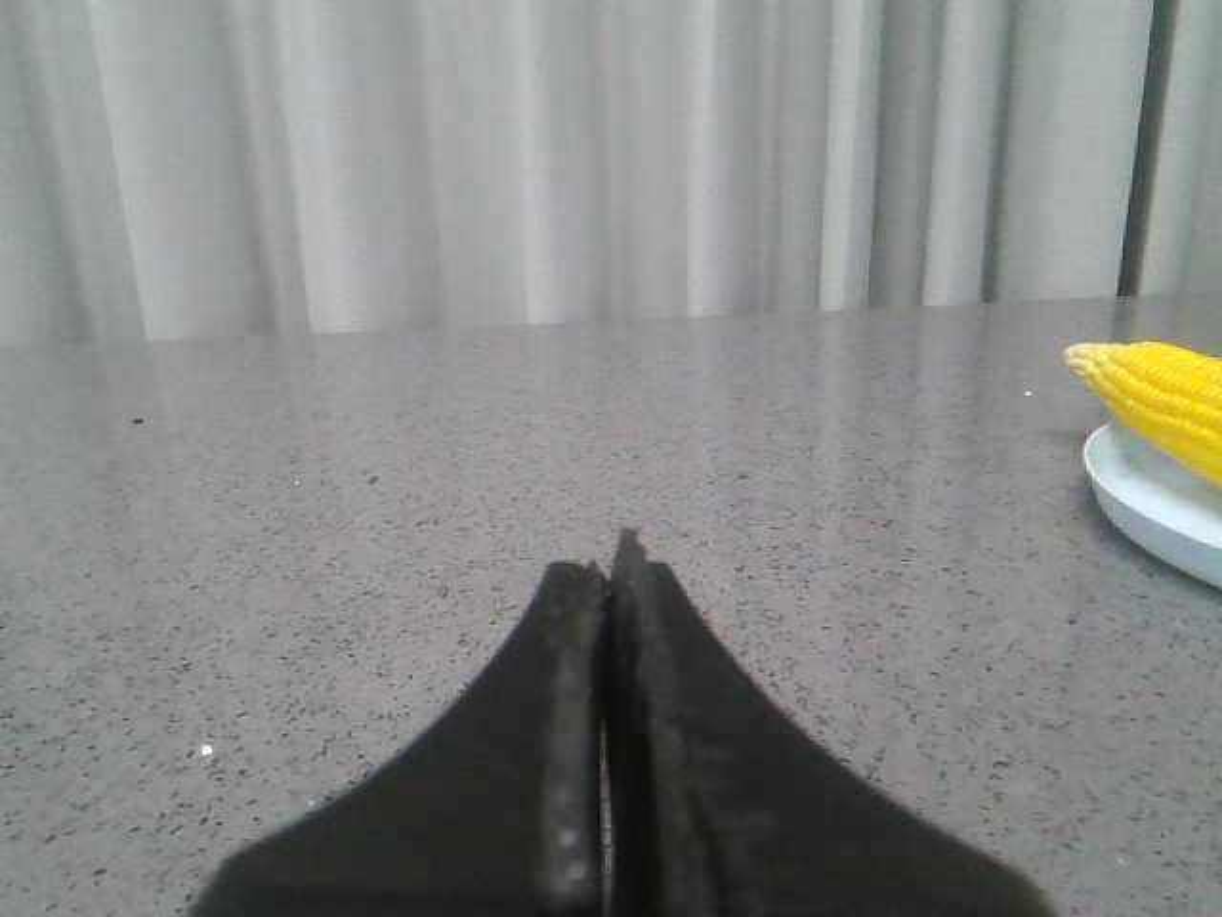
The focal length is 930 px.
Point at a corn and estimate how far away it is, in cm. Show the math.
Location: (1159, 386)
Edge pixels: (1134, 432), (1187, 350)
Apparent size = sqrt((1187 - 1134)^2 + (432 - 350)^2) = 98 px
Real size ≈ 3.9 cm
Depth = focal length * real size / apparent size = 930 * 3.9 / 98 = 37.0 cm
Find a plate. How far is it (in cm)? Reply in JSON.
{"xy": [1142, 488], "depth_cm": 39.8}
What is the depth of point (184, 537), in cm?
39.8
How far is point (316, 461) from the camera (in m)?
0.479
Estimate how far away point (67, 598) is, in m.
0.352
